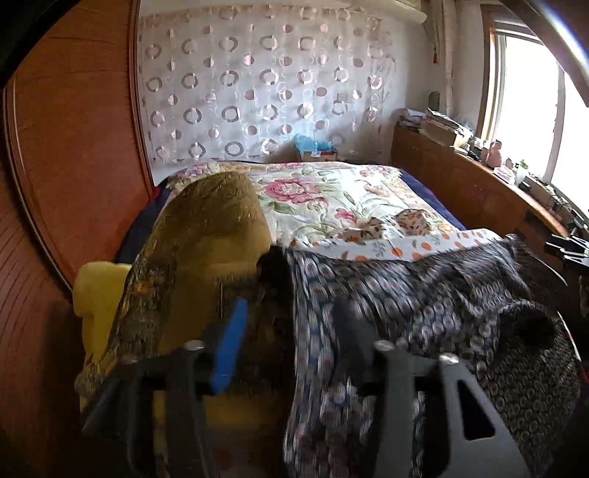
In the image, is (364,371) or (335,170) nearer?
(364,371)

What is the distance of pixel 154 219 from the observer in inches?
31.19

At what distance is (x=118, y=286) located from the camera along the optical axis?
0.29m

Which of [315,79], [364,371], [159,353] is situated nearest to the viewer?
[364,371]

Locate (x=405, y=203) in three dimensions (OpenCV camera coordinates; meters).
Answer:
(0.576, -0.218, 1.011)

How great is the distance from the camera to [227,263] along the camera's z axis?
197mm

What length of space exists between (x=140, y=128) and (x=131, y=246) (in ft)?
1.87

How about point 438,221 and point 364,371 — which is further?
point 438,221

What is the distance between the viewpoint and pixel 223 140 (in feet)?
5.63

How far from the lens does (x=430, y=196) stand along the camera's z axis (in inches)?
43.41

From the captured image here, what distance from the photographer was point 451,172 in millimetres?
1359

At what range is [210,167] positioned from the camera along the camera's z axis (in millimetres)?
1171

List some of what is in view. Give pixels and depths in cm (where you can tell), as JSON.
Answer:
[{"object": "floral quilt", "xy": [331, 195], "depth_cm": 103.2}, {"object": "yellow-olive cushion", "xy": [206, 235], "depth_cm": 23.3}, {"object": "dark navy garment", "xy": [423, 294]}, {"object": "wooden wardrobe", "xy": [74, 147]}]

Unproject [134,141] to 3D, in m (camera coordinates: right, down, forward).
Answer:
(-0.685, -0.474, 0.759)

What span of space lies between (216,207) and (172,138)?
183.9 cm

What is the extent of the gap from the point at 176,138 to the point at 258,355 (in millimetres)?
2003

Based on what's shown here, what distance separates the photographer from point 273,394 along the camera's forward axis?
120mm

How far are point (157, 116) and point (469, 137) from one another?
2.61 meters
